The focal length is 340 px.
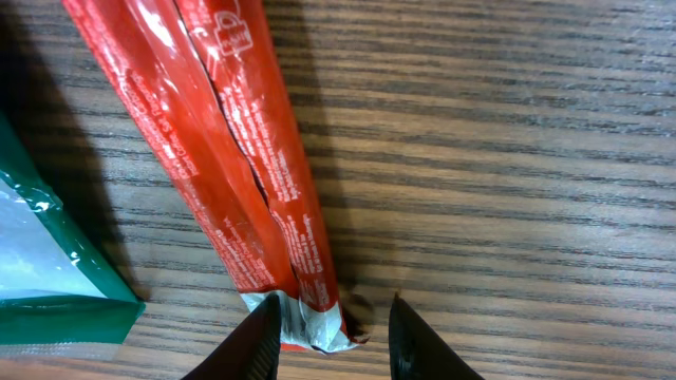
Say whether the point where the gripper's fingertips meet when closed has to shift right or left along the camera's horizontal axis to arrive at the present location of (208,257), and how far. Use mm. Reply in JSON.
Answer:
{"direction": "left", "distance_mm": 33}

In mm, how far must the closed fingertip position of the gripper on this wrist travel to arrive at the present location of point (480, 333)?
44

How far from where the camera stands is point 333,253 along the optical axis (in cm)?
8.7

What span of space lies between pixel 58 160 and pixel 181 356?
0.264 ft

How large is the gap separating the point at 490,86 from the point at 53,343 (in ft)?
0.42

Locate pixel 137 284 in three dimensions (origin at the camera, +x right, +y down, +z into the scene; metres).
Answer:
(-0.058, 0.028, 0.100)

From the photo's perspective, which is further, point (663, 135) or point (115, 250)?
point (115, 250)

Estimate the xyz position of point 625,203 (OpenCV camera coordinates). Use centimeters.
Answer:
(6.2, 0.3, 7.2)

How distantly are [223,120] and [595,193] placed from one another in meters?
0.08

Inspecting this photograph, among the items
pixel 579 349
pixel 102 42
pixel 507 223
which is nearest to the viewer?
pixel 102 42

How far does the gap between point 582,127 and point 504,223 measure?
0.03 meters

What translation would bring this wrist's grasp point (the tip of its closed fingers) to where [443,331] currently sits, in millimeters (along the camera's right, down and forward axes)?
(33, 8, 7)

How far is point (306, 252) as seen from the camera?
3.12 inches

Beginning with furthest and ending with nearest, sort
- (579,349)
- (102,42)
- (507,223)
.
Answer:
(579,349)
(507,223)
(102,42)

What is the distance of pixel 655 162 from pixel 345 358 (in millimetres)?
98

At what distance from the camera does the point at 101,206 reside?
84mm

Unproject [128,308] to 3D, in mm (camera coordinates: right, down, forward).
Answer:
(-62, 36, 101)

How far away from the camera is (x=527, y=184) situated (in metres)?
0.07

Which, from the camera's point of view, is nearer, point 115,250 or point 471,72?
point 471,72

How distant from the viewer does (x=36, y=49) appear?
0.207 feet

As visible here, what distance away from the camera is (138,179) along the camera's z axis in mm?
78

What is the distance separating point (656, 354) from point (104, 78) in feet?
0.52

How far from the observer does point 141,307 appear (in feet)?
0.34

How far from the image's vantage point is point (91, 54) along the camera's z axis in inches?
2.47

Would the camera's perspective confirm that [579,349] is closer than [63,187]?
No

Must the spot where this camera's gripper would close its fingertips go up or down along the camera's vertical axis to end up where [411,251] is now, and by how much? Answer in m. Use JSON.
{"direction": "up", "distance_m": 0.019}

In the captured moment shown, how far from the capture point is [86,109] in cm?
6.9
